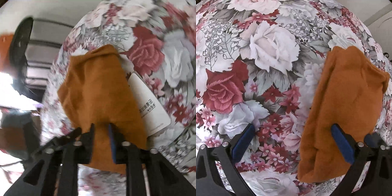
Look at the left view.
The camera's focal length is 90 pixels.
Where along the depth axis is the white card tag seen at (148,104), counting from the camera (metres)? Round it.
0.11 metres from the camera.

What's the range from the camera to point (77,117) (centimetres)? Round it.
Point (77,117) sits about 18 centimetres away.

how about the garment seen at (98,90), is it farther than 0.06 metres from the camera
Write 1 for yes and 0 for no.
1

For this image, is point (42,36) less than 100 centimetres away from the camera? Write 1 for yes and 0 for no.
1

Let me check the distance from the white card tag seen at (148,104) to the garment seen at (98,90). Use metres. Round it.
My estimate is 0.07 metres.

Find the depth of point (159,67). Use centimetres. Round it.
I'd estimate 9 centimetres.

